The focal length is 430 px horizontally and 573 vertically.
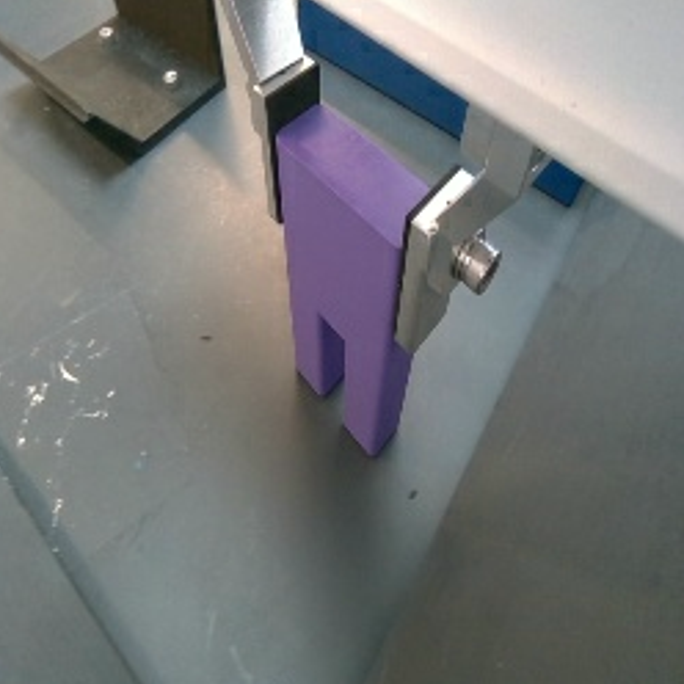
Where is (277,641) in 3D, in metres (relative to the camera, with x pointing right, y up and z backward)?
(-0.025, -0.086, -0.164)

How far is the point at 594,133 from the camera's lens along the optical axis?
2.53 inches

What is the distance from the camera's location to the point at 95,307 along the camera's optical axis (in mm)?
228

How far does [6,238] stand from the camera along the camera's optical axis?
9.73 inches

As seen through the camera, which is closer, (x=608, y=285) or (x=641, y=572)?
(x=641, y=572)

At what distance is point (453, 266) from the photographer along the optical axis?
0.11m

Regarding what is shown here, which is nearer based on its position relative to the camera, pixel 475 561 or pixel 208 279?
pixel 475 561

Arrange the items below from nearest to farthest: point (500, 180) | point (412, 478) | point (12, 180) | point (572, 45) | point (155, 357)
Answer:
point (572, 45) < point (500, 180) < point (412, 478) < point (155, 357) < point (12, 180)

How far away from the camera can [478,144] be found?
9.8 centimetres

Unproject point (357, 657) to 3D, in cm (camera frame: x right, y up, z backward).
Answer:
(0.6, -9.0, -16.3)

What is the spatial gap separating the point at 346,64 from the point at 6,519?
299 mm

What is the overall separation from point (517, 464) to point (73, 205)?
271mm

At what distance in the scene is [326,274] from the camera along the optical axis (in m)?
0.15

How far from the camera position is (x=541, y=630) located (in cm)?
12.4

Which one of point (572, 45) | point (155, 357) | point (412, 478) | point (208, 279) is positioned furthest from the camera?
point (208, 279)

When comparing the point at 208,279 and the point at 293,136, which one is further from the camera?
the point at 208,279

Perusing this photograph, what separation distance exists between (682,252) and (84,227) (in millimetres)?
308

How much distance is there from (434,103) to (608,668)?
263mm

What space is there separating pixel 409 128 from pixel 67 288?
0.23 metres

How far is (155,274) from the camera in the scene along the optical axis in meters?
0.24

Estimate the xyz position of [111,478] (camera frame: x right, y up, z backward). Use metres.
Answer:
(-0.103, -0.046, -0.188)

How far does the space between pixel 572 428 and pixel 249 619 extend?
0.14 m

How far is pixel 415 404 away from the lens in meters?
0.21
